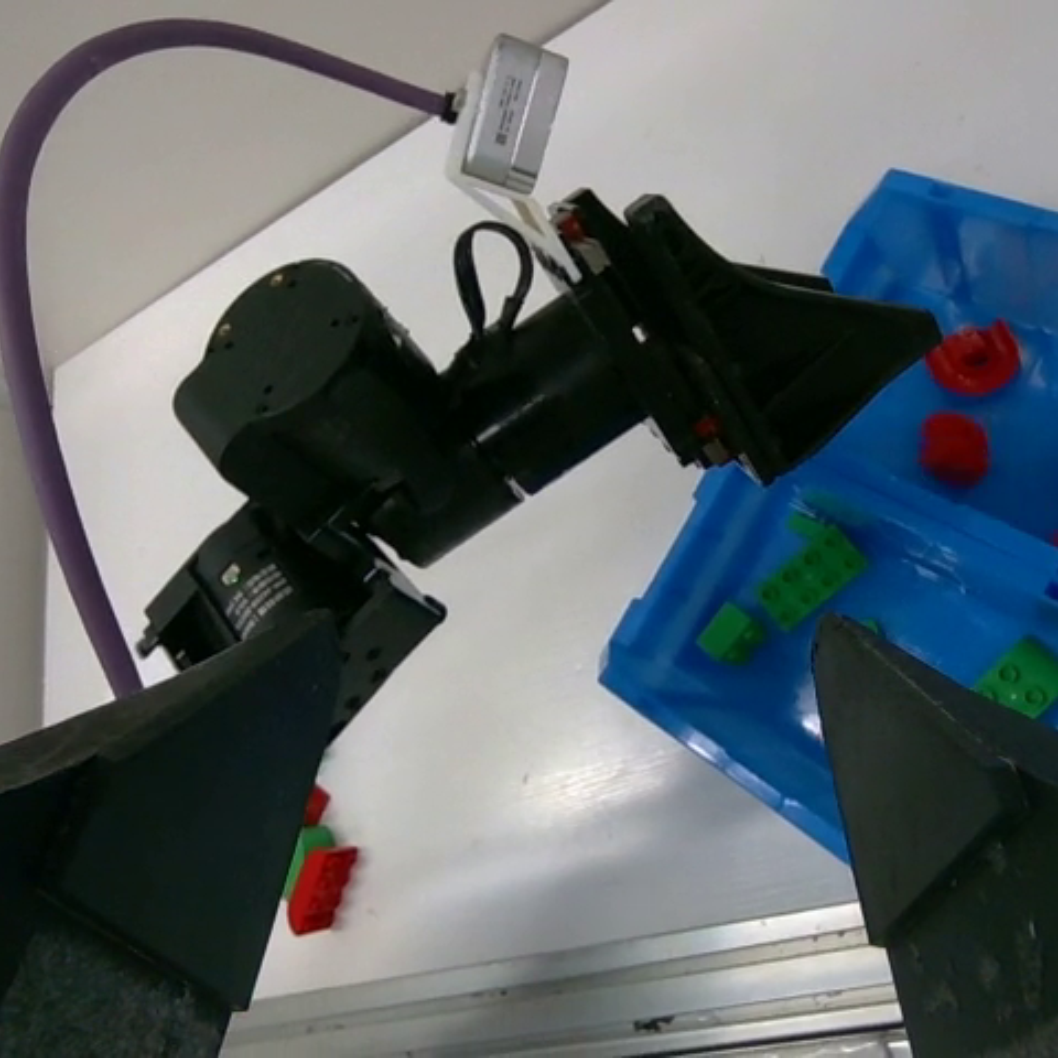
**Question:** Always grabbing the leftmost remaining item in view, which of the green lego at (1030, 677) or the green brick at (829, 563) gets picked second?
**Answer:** the green lego

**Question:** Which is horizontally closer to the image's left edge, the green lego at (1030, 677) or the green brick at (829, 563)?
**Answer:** the green brick

